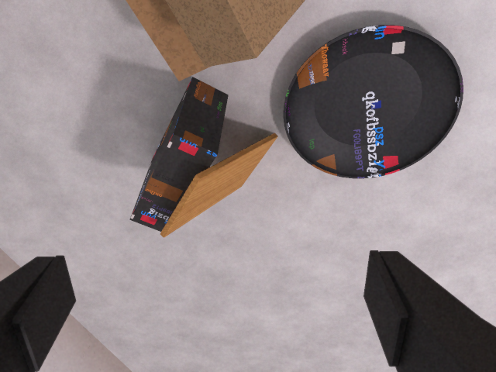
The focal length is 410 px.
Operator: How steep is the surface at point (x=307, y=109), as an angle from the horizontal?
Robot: About 19 deg
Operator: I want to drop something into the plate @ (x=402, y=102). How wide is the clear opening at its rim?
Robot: About 157 mm
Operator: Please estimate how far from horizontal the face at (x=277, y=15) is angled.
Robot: About 60 deg
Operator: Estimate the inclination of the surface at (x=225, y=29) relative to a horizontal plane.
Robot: About 30 deg
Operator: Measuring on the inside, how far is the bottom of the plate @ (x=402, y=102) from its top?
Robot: About 17 mm
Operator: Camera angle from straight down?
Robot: About 42 deg
